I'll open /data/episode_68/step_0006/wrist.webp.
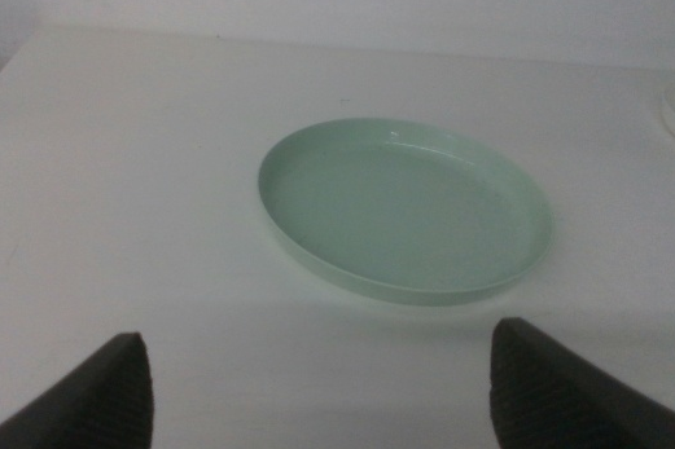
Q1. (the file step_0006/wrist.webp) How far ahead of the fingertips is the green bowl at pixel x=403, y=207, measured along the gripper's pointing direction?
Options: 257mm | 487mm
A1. 257mm

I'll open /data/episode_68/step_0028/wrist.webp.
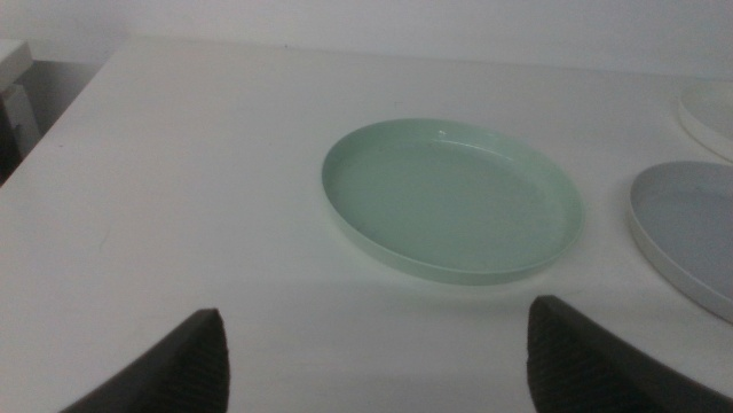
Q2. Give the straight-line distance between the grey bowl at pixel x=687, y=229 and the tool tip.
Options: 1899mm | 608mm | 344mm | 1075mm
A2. 344mm

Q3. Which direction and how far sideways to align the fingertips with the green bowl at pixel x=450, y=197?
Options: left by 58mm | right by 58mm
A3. right by 58mm

